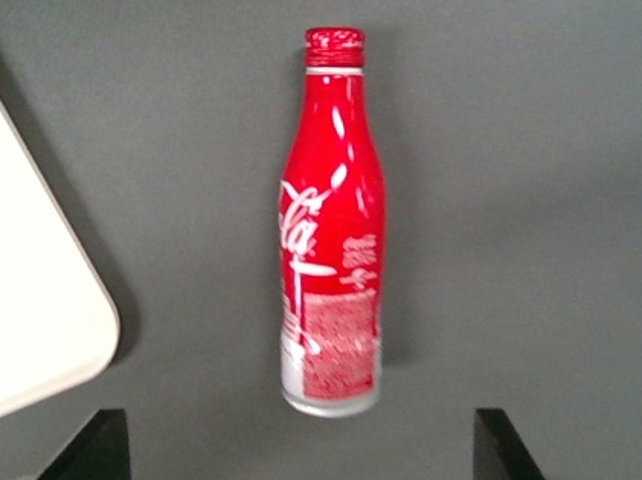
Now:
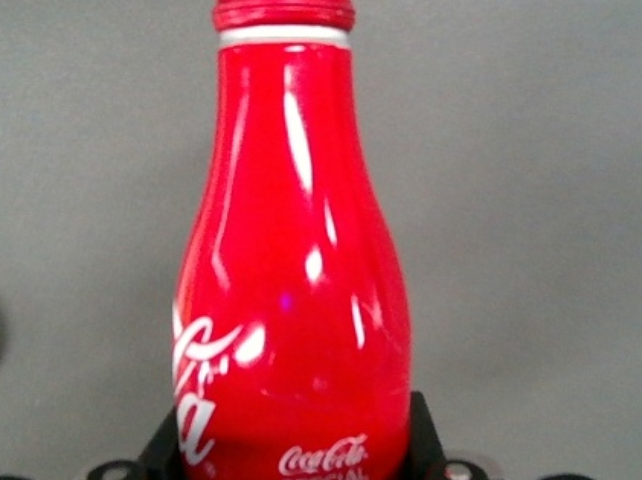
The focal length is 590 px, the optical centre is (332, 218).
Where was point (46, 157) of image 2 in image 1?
[183, 170]
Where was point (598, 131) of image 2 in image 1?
out of view
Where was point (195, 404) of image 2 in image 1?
moved
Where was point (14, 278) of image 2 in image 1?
[151, 276]
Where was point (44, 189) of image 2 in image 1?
[180, 198]
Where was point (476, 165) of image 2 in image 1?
[573, 177]
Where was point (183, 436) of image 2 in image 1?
on the gripper
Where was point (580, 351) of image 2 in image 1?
out of view
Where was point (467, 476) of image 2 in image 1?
on the gripper
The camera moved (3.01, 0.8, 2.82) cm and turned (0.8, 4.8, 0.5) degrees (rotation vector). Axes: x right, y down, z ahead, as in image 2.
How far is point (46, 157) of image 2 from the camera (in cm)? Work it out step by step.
In image 1: (183, 170)
Lens distortion: small
Without the rotation = (183, 170) rotated by (-0.8, -4.8, -0.5) degrees = (129, 179)
Disparity in x = 129 − 46 = 83 px
Pixels from centre = 129 − 332 = -203 px
Depth = (focal length × move right − pixels from centre × move ahead) / disparity = (590 × 3.01 − (-203) × 2.82) / 83 = (1775.9 − (-572.46)) / 83 = 2348.36 / 83 = 28.3 cm
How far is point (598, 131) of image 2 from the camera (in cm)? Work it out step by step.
In image 1: out of view, so can't triangulate
Depth ≈ 29.6 cm
